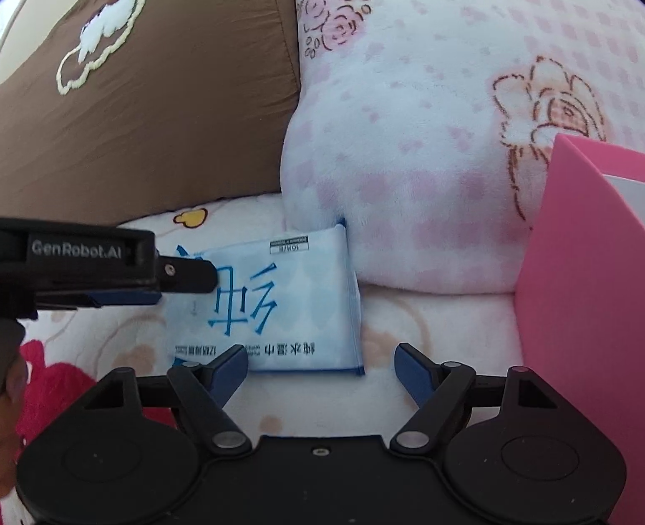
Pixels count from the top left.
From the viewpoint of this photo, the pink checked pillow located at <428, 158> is 15.3 cm away.
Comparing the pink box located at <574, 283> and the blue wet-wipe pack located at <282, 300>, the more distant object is the blue wet-wipe pack.
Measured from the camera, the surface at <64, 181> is 25.0 cm away.
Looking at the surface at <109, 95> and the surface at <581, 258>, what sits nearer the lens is the surface at <581, 258>.
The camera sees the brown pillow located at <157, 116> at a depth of 22.6 cm.
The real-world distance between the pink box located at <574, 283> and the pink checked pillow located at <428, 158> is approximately 9.8 cm.
